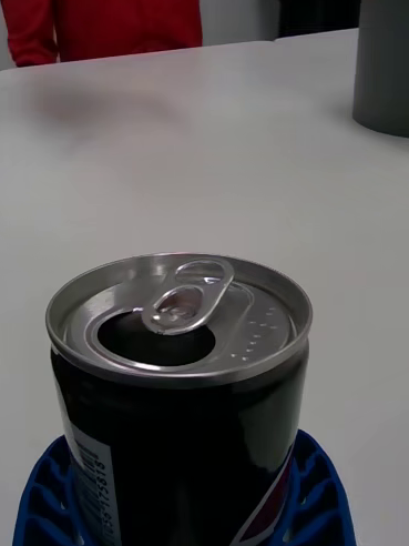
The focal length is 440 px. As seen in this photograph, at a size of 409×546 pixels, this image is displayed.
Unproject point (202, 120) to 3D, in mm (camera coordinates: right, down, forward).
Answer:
(-3, -184, 535)

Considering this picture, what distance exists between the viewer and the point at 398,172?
39.7 cm

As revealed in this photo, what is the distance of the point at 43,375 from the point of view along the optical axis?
20.5 cm

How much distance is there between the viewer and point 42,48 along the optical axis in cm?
87.1

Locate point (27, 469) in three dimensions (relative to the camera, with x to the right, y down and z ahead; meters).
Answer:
(-0.070, 0.078, 0.164)

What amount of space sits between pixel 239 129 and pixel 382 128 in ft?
0.498

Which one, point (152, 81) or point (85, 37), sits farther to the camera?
point (85, 37)

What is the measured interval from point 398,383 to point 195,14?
979 mm

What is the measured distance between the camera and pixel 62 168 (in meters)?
0.421

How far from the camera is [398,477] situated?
166mm

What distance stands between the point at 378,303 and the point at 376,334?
27 millimetres

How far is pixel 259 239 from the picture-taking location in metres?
0.311

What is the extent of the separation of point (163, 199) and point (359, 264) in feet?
0.546

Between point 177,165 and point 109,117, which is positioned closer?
point 177,165

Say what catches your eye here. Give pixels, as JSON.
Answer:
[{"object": "small silver metal can", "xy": [180, 421]}]

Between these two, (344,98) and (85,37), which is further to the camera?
(85,37)

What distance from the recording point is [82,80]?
72.8cm

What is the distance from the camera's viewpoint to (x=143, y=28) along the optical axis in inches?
35.54
